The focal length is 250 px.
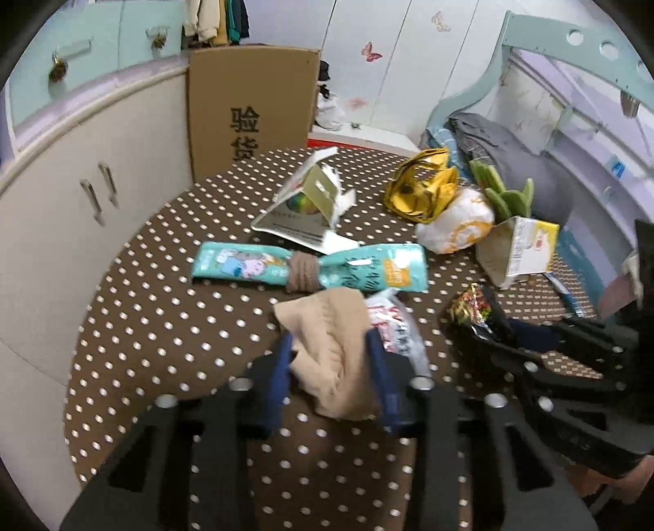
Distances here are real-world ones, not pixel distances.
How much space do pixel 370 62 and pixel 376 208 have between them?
4.717ft

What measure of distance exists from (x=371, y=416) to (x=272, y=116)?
0.89m

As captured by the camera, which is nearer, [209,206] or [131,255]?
[131,255]

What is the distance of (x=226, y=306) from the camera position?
0.14 metres

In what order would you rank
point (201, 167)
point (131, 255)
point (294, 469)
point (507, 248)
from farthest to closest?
point (201, 167) → point (507, 248) → point (131, 255) → point (294, 469)

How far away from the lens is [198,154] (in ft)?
2.62

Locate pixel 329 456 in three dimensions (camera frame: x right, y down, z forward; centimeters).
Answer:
(0.0, 8.6, 9.5)

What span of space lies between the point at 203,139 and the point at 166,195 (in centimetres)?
25.5

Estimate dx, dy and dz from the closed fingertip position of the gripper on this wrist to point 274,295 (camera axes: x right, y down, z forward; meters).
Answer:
(-0.032, -0.021, 0.015)

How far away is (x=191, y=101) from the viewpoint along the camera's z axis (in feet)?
2.04

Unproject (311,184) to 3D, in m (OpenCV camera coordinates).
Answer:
(-0.011, -0.055, 0.150)

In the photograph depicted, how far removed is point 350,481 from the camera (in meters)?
0.09

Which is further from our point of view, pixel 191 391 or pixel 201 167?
pixel 201 167

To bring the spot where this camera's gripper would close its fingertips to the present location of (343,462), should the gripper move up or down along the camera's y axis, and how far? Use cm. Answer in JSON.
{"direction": "down", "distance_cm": 5.5}

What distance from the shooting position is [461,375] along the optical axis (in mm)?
132

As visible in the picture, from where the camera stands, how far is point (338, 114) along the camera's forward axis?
1.15m

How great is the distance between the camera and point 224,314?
0.13m

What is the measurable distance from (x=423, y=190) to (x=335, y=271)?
0.12 meters

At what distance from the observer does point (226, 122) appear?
715mm

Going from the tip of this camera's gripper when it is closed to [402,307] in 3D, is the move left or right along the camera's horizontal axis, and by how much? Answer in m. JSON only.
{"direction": "right", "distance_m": 0.043}

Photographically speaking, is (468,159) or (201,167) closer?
(201,167)

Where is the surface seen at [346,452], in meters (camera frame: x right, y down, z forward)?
(0.009, 0.086, 0.097)

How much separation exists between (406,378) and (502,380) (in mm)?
111

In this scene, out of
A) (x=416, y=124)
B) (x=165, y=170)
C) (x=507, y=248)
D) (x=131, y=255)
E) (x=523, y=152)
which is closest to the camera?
(x=131, y=255)

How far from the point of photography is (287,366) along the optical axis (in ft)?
0.32

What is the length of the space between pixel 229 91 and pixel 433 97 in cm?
126.1

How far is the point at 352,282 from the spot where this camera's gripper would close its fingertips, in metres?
0.04
